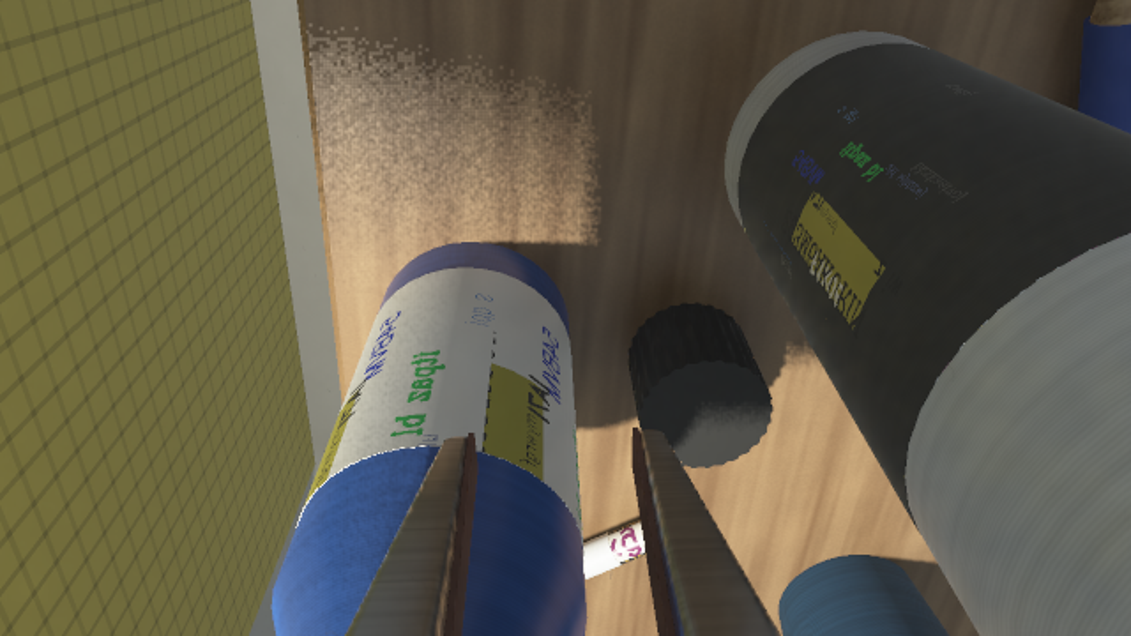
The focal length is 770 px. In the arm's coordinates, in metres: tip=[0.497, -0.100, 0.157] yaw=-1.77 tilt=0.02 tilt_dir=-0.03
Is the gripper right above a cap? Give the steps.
Cap: pixel (698, 384)
Spot straight below the gripper: (548, 196)
Error right in the picture ≈ 0.034 m
Error up in the picture ≈ -0.038 m
Picture right, in the arm's axes = (cos(yaw), sin(yaw)) = (cos(-1.77), sin(-1.77)) = (-0.198, -0.980)
Picture up, in the arm's axes = (-sin(yaw), cos(yaw)) = (0.980, -0.198)
Move = error right * picture right + error up * picture up = 0.034 * (-0.198, -0.980) + (-0.038) * (0.980, -0.198) = (-0.044, -0.026) m
Target = tip + move = (0.497, -0.100) + (-0.044, -0.026) = (0.453, -0.126) m
Length of the move = sqrt((-0.044)^2 + (-0.026)^2) = 0.051 m
Lined up (within 0.02 m)? 0.051 >= 0.02, so no
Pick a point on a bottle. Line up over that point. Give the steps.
Bottle: pixel (432, 386)
Spot straight below the gripper: (548, 196)
Error right in the picture ≈ -0.022 m
Error up in the picture ≈ -0.012 m
Picture right, in the arm's axes = (cos(yaw), sin(yaw)) = (cos(-1.77), sin(-1.77)) = (-0.198, -0.980)
Picture up, in the arm's axes = (-sin(yaw), cos(yaw)) = (0.980, -0.198)
Move = error right * picture right + error up * picture up = -0.022 * (-0.198, -0.980) + (-0.012) * (0.980, -0.198) = (-0.007, 0.024) m
Target = tip + move = (0.497, -0.100) + (-0.007, 0.024) = (0.490, -0.076) m
Length of the move = sqrt((-0.007)^2 + 0.024^2) = 0.025 m
Lined up to begin with (within 0.02 m)? 0.025 >= 0.02, so no
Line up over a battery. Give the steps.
Battery: pixel (614, 550)
Spot straight below the gripper: (548, 196)
Error right in the picture ≈ 0.015 m
Error up in the picture ≈ -0.112 m
Picture right, in the arm's axes = (cos(yaw), sin(yaw)) = (cos(-1.77), sin(-1.77)) = (-0.198, -0.980)
Picture up, in the arm's axes = (-sin(yaw), cos(yaw)) = (0.980, -0.198)
Move = error right * picture right + error up * picture up = 0.015 * (-0.198, -0.980) + (-0.112) * (0.980, -0.198) = (-0.113, 0.007) m
Target = tip + move = (0.497, -0.100) + (-0.113, 0.007) = (0.384, -0.093) m
Length of the move = sqrt((-0.113)^2 + 0.007^2) = 0.113 m
Lined up to begin with (within 0.02 m)? 0.113 >= 0.02, so no
